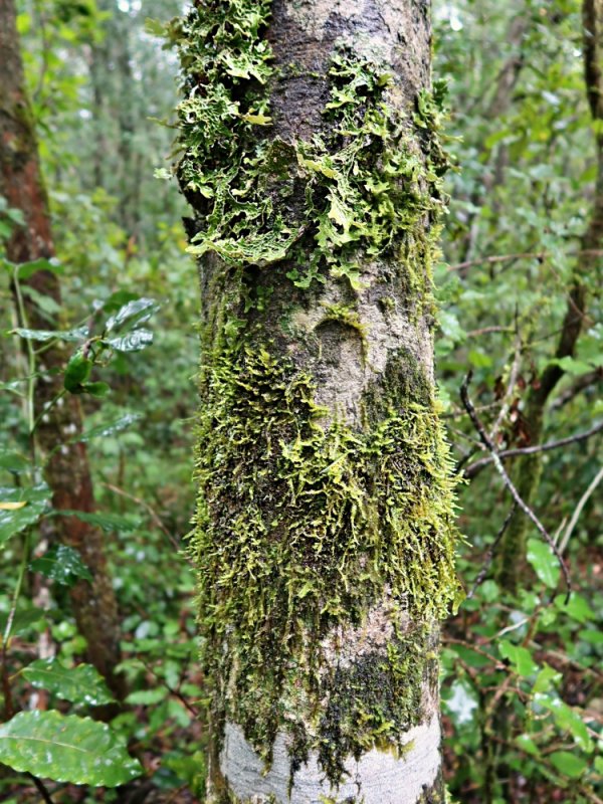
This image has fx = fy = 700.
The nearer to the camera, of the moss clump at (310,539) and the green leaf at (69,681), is the moss clump.
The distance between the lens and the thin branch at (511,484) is 61.0 cm.
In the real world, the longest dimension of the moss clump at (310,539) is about 22.7 cm.
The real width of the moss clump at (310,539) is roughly 15.8 cm.
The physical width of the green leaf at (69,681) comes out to 3.3 cm.
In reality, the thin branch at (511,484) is 0.6 cm wide.
